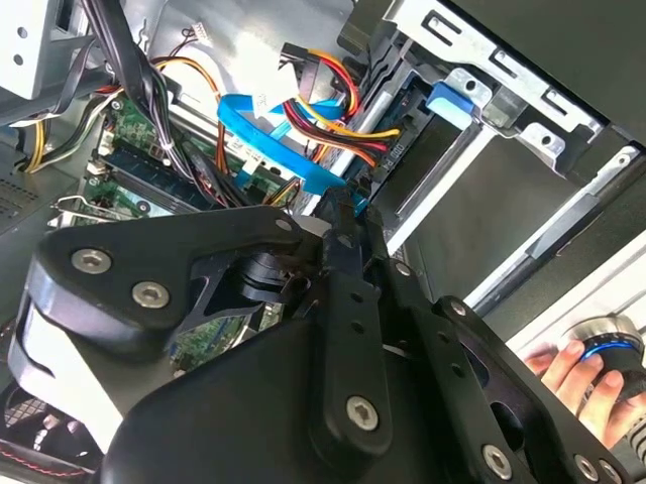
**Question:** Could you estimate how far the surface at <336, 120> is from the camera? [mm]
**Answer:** 208 millimeters

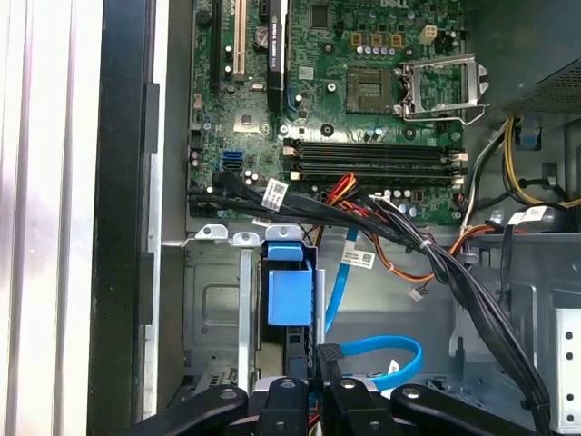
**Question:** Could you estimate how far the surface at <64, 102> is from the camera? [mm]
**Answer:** 324 millimeters

